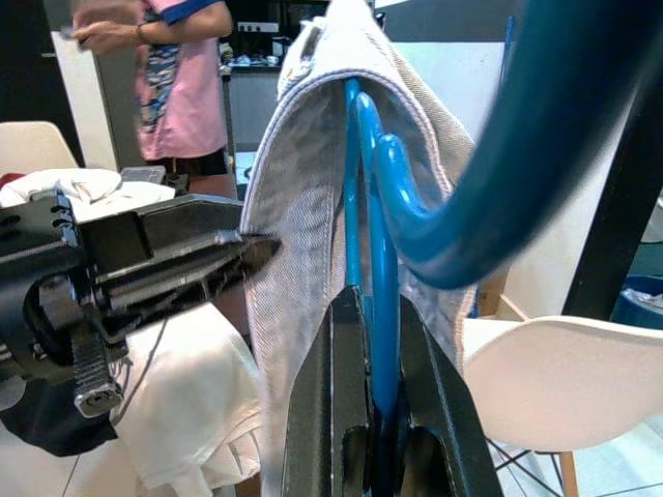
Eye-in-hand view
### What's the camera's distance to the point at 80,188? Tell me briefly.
Looks like 58.5 cm.

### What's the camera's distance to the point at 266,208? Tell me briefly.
Looks like 14.1 cm.

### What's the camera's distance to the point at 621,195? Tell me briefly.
Looks like 99.3 cm.

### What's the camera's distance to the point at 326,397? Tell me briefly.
Looks like 6.8 cm.

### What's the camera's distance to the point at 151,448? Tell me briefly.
Looks like 45.3 cm.

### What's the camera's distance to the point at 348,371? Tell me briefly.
Looks like 7.1 cm.

